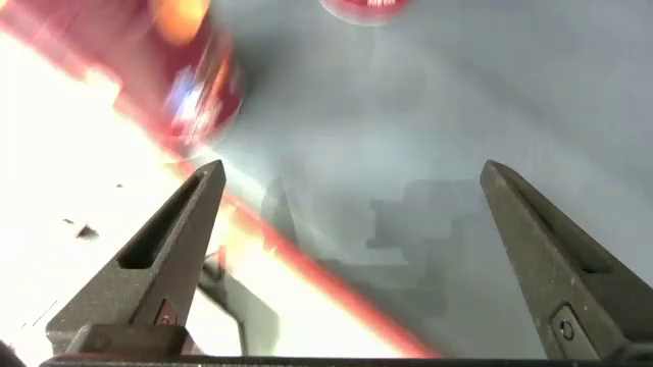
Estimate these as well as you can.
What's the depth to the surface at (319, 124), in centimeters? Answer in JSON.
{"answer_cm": 18.7}
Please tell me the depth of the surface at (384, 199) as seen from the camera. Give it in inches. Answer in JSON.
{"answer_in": 6.9}
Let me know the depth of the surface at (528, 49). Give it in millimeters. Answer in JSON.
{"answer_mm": 205}
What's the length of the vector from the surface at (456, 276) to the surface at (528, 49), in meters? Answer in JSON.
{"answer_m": 0.149}
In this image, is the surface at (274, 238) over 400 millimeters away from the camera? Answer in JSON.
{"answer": false}
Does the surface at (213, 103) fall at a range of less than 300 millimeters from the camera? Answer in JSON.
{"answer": true}
